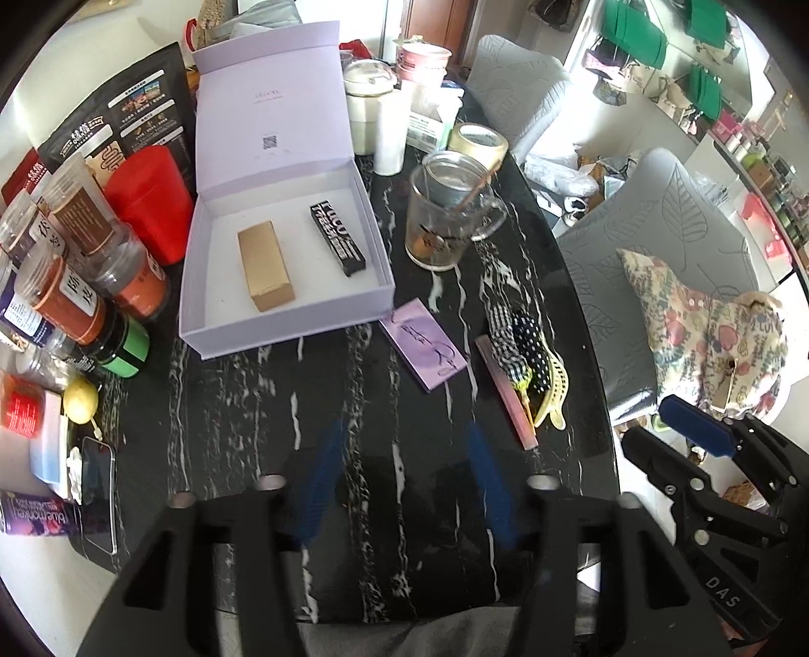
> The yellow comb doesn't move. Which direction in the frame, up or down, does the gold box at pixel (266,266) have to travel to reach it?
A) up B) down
B)
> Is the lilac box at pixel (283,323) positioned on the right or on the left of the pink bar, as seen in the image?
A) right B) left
B)
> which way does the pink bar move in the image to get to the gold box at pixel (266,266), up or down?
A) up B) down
A)
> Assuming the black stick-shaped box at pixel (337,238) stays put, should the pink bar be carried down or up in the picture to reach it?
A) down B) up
B)
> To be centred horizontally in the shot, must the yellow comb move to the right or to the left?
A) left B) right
A)
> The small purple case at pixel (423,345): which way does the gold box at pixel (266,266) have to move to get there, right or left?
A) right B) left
A)
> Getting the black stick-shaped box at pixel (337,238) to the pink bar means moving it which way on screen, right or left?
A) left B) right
B)
